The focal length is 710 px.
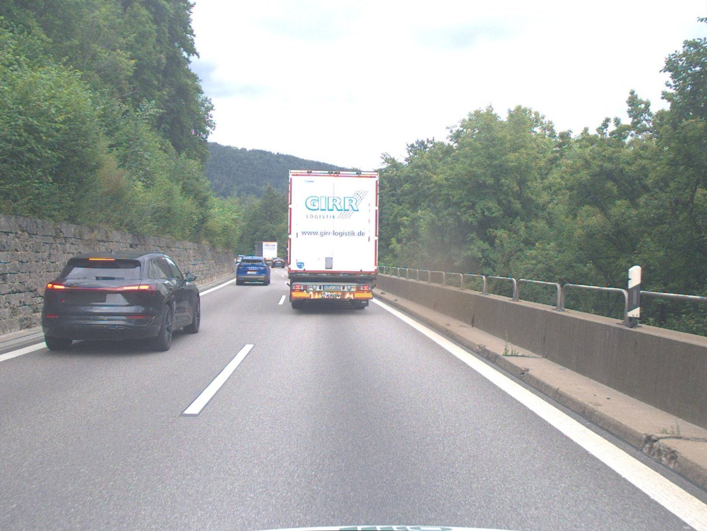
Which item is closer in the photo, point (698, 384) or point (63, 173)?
point (698, 384)

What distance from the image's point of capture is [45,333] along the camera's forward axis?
10.2 meters

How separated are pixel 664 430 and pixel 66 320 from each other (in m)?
7.81

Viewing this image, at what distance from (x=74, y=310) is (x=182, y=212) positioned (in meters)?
25.8

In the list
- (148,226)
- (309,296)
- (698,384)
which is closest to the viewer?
(698,384)

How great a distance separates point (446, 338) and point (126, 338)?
690 cm

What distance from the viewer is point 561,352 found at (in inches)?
403

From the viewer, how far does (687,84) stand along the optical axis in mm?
14825

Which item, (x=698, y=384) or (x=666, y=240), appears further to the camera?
(x=666, y=240)

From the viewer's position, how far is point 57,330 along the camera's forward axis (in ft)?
33.7

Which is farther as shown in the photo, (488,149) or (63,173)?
(488,149)

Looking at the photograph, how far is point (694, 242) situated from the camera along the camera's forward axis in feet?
58.1

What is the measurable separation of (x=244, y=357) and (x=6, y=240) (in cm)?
610

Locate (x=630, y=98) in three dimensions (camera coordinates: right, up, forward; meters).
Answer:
(8.72, 5.03, 22.38)

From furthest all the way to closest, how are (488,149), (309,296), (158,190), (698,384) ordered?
(488,149), (158,190), (309,296), (698,384)

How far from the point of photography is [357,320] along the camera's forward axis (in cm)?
1923

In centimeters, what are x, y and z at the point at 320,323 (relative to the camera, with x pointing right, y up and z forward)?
(-83, -139, 1804)

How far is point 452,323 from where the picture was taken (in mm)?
16836

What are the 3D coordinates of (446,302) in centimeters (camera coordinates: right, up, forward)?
(256, -98, 1960)

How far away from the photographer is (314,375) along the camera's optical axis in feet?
32.1

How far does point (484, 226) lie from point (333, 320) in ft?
85.3

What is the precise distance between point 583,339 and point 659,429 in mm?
3340

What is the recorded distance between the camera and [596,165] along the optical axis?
21608 mm
